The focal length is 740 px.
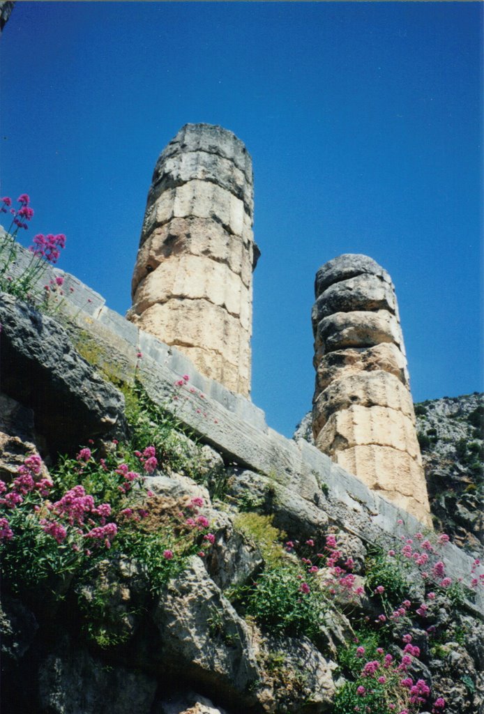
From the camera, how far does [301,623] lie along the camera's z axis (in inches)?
176

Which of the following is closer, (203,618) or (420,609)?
(203,618)

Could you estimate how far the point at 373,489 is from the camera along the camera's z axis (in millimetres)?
8008

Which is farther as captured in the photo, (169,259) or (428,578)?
(169,259)

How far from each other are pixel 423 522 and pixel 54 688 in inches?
214

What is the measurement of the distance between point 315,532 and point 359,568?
1.76 ft

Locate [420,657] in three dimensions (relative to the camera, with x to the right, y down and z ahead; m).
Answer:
(1.33, 2.23, 5.50)

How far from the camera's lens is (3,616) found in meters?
2.96

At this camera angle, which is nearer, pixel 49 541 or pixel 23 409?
pixel 49 541

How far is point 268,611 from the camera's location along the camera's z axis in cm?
440

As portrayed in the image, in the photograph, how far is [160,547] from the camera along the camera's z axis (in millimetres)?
3719

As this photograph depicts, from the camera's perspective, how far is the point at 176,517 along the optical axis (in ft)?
13.1

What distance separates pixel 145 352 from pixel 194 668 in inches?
102

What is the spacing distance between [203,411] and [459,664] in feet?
8.93

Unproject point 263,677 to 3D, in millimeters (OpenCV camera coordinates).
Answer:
(116, 1750, 4035)

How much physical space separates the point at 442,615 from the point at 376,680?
5.53 ft

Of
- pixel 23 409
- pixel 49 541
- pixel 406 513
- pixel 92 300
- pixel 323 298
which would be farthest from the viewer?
pixel 323 298

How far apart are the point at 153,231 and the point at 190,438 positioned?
380 centimetres

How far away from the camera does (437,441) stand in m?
20.1

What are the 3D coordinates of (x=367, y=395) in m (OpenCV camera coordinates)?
(1.51, 0.46, 8.87)

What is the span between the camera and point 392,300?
10.2 m

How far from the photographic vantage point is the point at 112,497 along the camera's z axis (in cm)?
389

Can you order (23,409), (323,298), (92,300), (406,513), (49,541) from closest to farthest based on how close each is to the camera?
(49,541), (23,409), (92,300), (406,513), (323,298)
